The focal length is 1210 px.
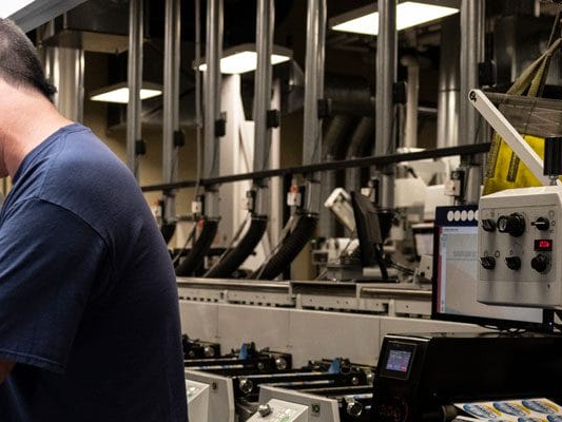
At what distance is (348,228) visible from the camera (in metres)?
5.80

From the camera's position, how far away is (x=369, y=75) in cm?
1256

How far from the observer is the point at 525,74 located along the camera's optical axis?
3010mm

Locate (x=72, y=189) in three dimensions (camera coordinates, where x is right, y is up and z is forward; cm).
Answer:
(-21, 2, 122)

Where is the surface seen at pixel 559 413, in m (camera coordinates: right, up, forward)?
(0.65, -0.47, 2.84)

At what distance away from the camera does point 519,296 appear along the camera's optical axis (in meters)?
2.59

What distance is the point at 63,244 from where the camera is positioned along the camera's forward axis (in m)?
1.20

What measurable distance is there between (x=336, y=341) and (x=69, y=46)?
14.4 ft

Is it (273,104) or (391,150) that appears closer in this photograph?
(391,150)

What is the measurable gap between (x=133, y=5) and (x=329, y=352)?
3580 mm

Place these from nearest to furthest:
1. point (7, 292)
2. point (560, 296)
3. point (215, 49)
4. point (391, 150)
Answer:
point (7, 292), point (560, 296), point (391, 150), point (215, 49)

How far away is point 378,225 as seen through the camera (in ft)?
16.5

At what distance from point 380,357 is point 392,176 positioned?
2263 millimetres

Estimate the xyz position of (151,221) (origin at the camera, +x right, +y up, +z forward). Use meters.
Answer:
(-0.14, -0.01, 1.33)

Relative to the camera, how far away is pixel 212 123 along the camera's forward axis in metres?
6.49

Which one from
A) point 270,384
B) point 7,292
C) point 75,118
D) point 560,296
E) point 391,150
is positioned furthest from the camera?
point 75,118

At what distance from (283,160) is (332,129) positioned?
3.08m

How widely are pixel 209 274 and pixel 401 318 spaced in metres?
2.32

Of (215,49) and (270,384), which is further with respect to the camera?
(215,49)

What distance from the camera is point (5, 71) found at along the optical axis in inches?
54.0

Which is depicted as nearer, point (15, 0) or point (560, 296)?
point (15, 0)

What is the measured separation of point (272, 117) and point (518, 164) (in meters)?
2.90

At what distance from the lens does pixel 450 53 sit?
26.6 feet
